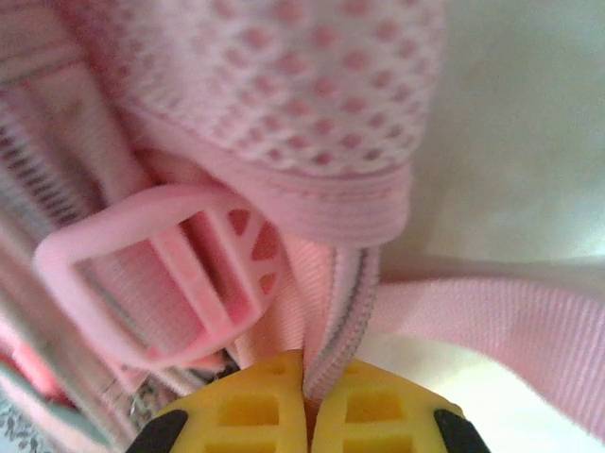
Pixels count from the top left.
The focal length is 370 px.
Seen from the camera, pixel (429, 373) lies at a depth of 4.3 inches.
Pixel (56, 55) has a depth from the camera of 2.4 inches.
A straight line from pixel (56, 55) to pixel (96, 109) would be 0.4 inches long.
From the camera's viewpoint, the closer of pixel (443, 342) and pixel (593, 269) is pixel (593, 269).
